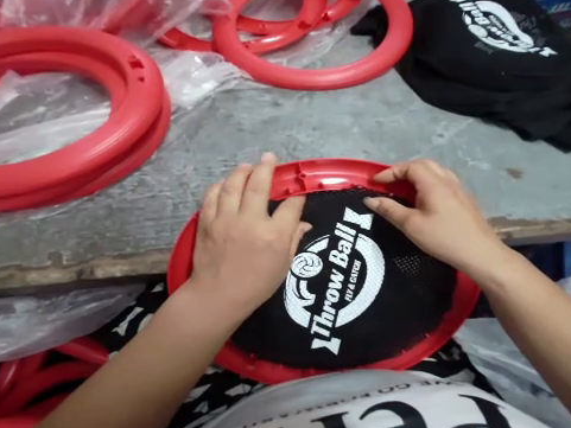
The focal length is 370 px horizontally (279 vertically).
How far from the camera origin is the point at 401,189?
0.36m

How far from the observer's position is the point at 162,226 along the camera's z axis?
15.52 inches

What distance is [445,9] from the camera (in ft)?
1.52

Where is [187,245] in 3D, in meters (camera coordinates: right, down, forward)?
(-0.086, 0.035, 0.343)

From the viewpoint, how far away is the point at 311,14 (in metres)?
0.52

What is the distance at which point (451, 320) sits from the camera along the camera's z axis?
38.7 cm

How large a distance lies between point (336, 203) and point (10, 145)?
383 mm

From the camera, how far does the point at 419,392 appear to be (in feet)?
0.80

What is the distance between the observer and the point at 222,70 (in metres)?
0.47

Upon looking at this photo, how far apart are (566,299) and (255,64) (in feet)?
1.56

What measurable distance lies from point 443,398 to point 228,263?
0.17 m

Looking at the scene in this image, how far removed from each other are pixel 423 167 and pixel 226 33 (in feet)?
1.31

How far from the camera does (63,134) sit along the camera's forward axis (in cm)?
43.2

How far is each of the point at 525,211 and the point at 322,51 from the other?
1.299 ft

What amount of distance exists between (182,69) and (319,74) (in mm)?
188

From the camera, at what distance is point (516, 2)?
1.11 m

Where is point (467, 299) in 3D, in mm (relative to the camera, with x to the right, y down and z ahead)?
(182, 110, 387)

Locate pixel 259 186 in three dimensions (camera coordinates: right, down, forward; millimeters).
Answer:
(-21, -30, 305)
